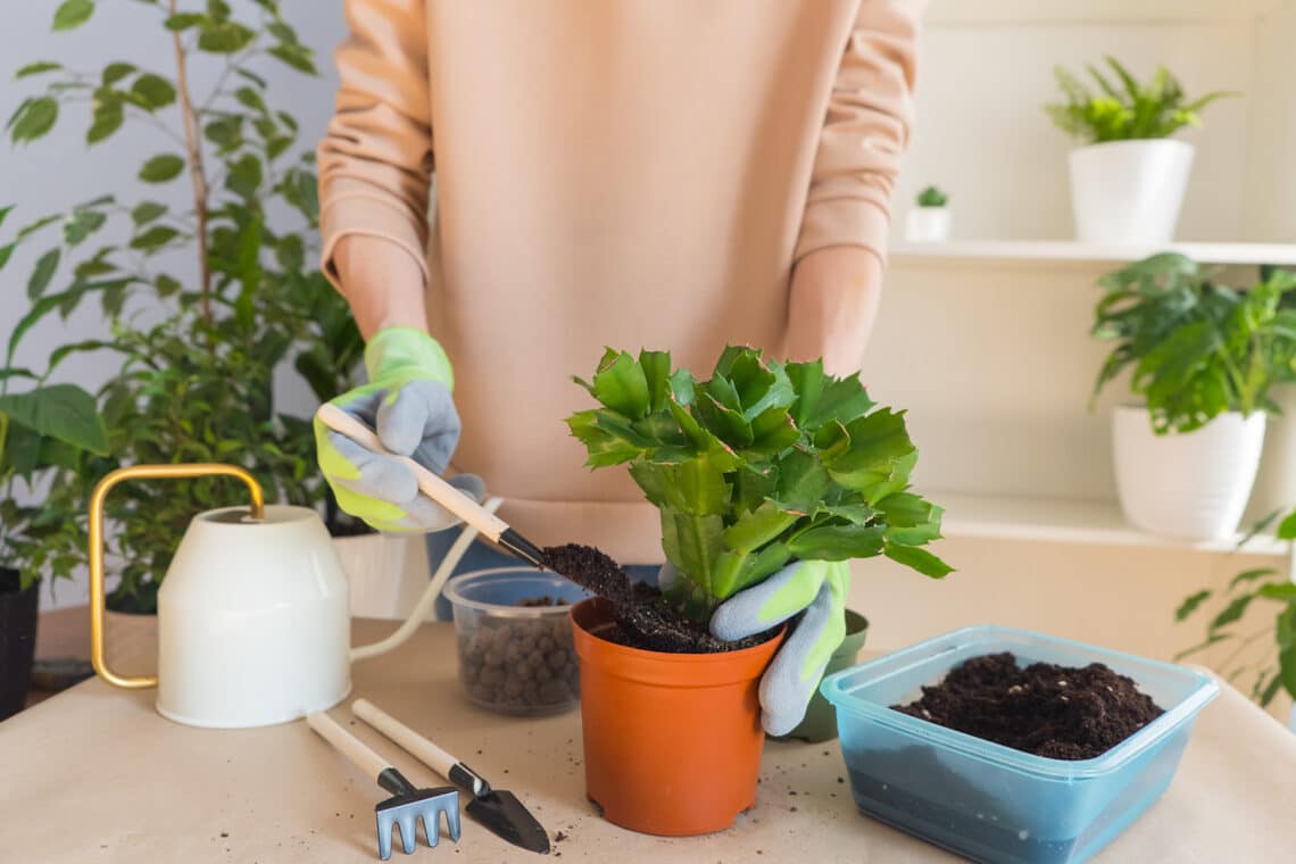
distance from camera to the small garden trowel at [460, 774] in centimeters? 97.9 cm
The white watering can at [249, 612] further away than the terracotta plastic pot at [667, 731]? yes
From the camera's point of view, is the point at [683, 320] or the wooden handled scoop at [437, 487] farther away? the point at [683, 320]
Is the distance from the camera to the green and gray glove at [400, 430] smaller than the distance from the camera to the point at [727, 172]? yes
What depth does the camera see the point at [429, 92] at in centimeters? 143.1 cm
